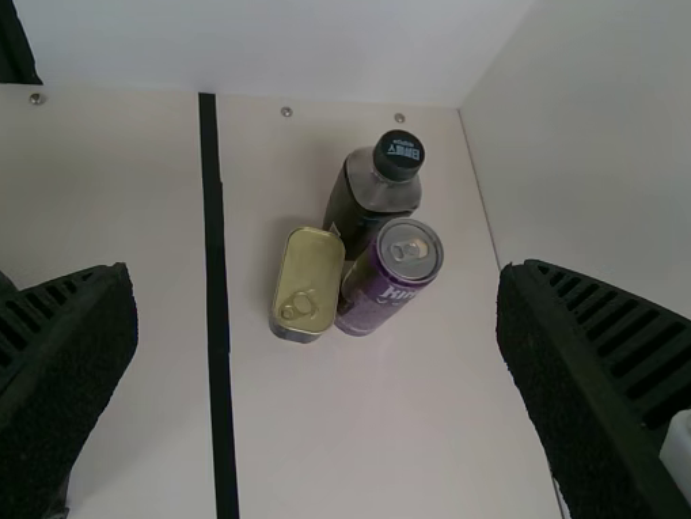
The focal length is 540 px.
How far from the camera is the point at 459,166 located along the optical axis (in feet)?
2.128

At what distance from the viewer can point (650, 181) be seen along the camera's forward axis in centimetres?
41.1

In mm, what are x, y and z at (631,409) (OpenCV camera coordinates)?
(37, 19, 68)

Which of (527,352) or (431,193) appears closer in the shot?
(527,352)

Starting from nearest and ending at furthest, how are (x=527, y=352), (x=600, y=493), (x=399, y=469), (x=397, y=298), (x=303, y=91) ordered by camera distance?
(x=600, y=493) < (x=527, y=352) < (x=397, y=298) < (x=399, y=469) < (x=303, y=91)

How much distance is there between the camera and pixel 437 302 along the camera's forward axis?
56.7 cm

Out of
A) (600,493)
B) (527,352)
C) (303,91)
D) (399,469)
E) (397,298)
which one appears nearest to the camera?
(600,493)

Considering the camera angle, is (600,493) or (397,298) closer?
(600,493)

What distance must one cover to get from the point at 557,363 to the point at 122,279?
3.17 inches

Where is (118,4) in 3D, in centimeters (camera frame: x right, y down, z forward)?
(-20.4, -22.9, 47.3)

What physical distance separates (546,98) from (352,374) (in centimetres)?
33.4

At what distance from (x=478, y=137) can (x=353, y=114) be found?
0.506 feet

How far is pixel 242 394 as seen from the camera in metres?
0.479

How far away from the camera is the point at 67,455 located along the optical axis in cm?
8.7

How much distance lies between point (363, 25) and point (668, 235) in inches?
13.60

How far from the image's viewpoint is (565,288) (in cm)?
9.5

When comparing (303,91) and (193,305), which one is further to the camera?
(303,91)

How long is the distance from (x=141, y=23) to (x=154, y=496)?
0.418 meters

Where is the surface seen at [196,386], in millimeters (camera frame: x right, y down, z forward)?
(-131, 111, 473)

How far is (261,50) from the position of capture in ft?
1.802

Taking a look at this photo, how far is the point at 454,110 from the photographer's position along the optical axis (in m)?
0.681

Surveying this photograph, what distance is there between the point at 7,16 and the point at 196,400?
37.9cm

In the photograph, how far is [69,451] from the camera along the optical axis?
0.088m
